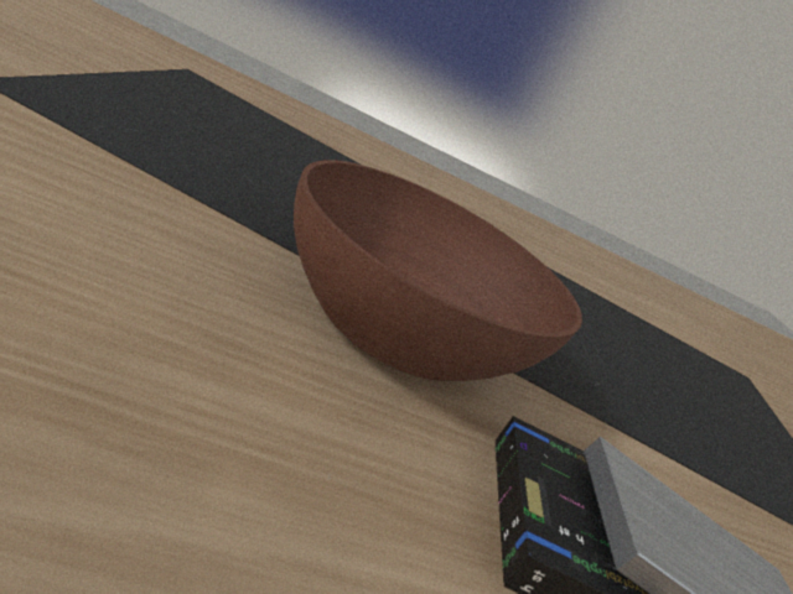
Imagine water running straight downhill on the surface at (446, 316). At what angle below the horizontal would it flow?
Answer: 85 deg
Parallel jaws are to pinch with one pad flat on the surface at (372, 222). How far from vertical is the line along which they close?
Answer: 58 deg
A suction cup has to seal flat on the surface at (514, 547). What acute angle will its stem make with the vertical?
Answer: 90 deg
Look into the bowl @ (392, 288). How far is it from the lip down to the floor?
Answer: 4.4 centimetres
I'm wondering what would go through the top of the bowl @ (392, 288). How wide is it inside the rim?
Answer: 13.3 centimetres
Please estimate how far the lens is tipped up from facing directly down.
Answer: 67 deg
